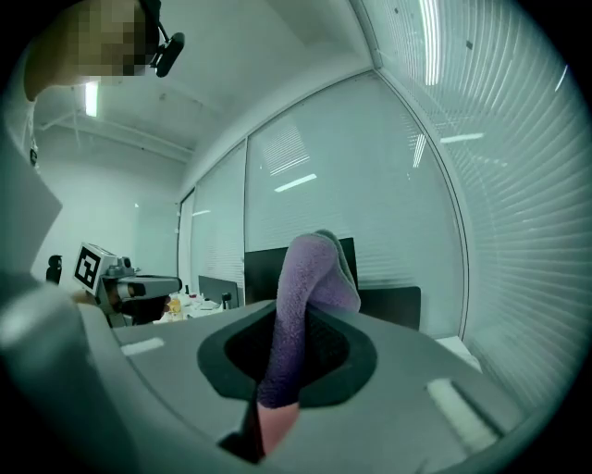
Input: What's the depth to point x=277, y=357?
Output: 8.1 centimeters
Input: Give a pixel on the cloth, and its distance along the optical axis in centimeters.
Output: x=302, y=305, 9.3 centimeters
